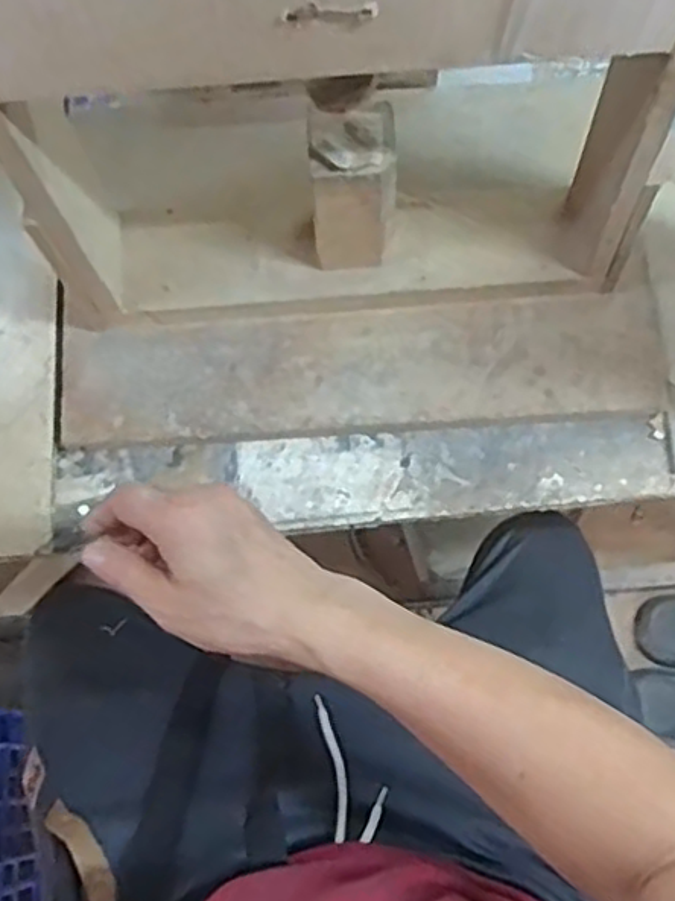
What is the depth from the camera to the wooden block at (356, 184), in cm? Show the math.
Opposite edges: (350, 108), (359, 268)
True size across the line of sight ≈ 11.3 cm
Apparent size = √((359 − 350)² + (268 − 108)²) = 160 px
Focal length ≈ 870 px
Depth = focal length × true size / apparent size = 870 × 11.3 / 160 = 61.4 cm
